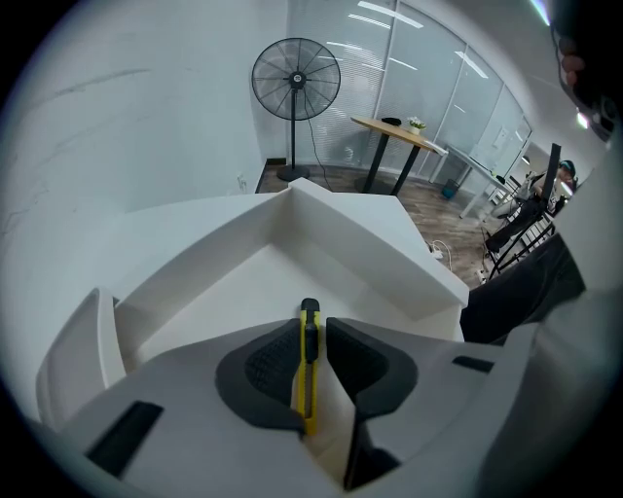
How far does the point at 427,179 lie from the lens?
7.046 feet

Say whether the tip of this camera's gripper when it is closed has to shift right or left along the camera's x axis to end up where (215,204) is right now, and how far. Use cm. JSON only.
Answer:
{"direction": "left", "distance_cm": 16.9}

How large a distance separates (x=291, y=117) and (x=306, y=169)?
2.187ft

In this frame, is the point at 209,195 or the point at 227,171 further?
the point at 227,171

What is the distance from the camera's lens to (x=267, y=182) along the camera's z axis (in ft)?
5.155

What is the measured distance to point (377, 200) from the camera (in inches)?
9.66

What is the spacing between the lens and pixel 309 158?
5.944 ft

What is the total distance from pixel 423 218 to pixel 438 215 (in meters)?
0.359

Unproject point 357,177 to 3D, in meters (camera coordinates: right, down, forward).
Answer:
(0.610, -0.974, 1.833)

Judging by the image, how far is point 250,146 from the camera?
3.568 feet

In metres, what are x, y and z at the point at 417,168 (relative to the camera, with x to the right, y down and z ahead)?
(1.752, -1.355, 1.986)

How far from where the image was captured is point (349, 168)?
6.459ft

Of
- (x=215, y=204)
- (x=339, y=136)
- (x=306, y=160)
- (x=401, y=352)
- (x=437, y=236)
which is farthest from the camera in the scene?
(x=306, y=160)

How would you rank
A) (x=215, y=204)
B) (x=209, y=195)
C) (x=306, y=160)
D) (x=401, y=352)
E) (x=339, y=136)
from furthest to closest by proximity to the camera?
1. (x=306, y=160)
2. (x=339, y=136)
3. (x=209, y=195)
4. (x=215, y=204)
5. (x=401, y=352)

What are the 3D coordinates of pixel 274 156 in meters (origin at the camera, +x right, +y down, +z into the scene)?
(-0.504, -1.219, 1.703)

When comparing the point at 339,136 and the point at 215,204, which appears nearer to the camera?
the point at 215,204

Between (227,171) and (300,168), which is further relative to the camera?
(300,168)

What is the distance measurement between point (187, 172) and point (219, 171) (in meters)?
0.273

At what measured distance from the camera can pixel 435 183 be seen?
2.179m

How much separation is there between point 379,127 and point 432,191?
1856 millimetres

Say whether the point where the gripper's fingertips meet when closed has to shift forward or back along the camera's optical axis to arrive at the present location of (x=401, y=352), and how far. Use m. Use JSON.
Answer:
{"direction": "back", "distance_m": 0.055}

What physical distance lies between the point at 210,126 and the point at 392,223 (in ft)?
2.800

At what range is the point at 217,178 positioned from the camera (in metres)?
0.633

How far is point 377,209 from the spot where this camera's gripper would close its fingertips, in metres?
0.196

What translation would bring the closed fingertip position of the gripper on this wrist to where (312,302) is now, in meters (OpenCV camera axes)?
(-0.008, -0.009, 0.006)

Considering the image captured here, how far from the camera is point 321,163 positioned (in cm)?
190.2

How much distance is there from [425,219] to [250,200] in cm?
193.7
